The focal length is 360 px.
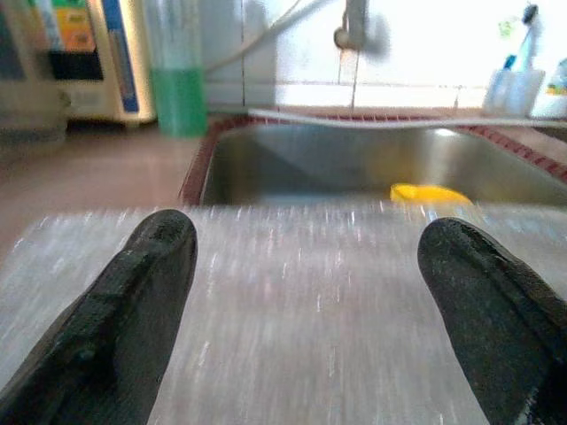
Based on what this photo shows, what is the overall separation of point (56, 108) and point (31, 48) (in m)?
0.061

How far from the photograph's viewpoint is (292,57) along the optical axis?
0.576m

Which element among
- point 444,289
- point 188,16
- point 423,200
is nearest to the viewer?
point 444,289

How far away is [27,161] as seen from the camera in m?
0.358

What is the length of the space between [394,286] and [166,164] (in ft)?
0.873

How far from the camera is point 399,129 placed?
555 mm

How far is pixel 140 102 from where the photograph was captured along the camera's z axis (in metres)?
0.419

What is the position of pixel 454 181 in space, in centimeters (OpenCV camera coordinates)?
(26.9, -5.0, 56.4)

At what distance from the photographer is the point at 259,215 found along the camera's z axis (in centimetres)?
24.5

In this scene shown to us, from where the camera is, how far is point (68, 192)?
304mm

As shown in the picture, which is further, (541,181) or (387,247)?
(541,181)

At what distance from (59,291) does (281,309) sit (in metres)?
0.112

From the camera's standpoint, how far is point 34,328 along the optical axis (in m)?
0.159

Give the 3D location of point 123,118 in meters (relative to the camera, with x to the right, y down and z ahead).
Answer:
(-0.193, -0.114, 0.424)

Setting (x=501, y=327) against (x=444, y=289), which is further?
(x=444, y=289)

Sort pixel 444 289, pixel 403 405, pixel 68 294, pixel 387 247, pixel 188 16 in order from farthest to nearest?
pixel 188 16
pixel 387 247
pixel 68 294
pixel 403 405
pixel 444 289

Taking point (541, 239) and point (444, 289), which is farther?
point (541, 239)

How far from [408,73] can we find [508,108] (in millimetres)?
167

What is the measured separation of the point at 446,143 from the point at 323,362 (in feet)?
1.646

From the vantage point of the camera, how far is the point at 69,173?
0.336 m

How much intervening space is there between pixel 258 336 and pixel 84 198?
0.709 feet

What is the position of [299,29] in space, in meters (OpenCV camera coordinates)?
(0.023, -0.289, 0.558)

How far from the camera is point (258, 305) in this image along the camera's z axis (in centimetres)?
17.6
